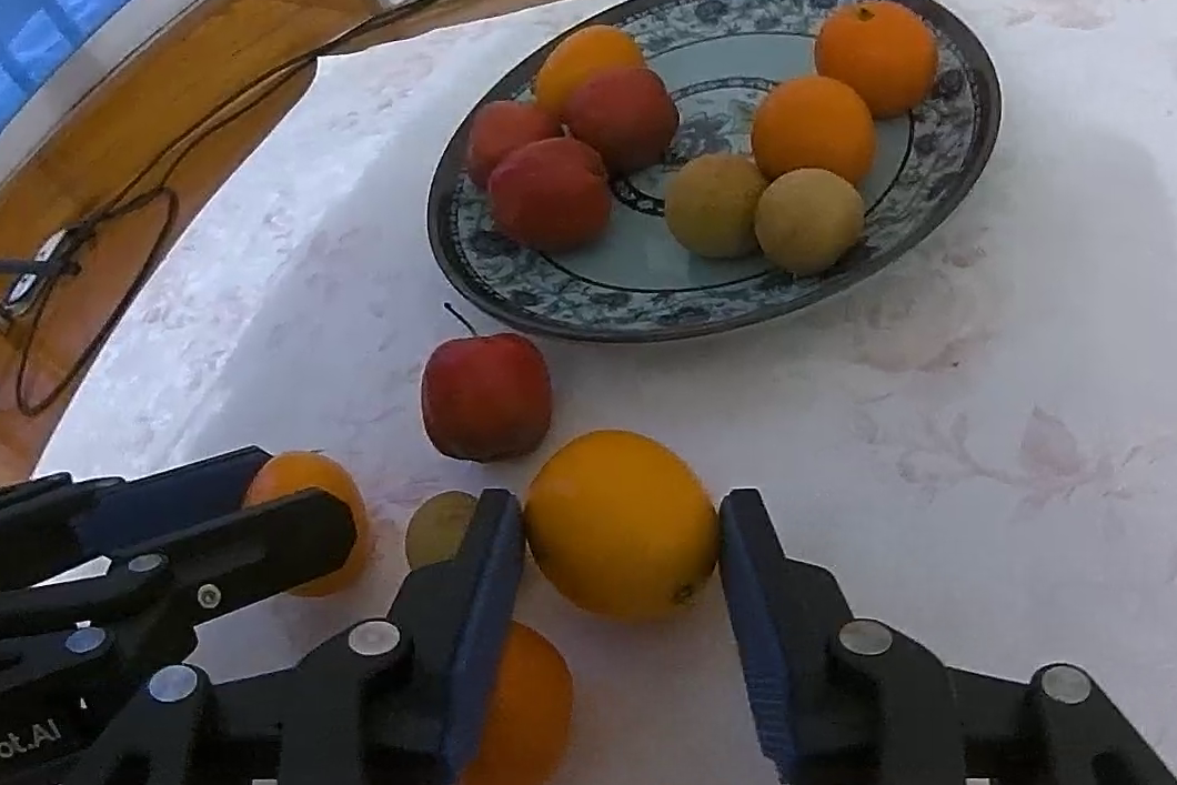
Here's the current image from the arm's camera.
If the red apple at (484,386) and the small brownish-yellow fruit at (811,217) traded places in a tray, with the small brownish-yellow fruit at (811,217) moving to where the red apple at (484,386) is, which way in the image would the small brownish-yellow fruit at (811,217) move, left or right?
Answer: left
Switching this landscape shot to portrait by rotating it 90 degrees to the right, is the small brownish-yellow fruit at (811,217) above or below the red apple at (484,386)?
Answer: below
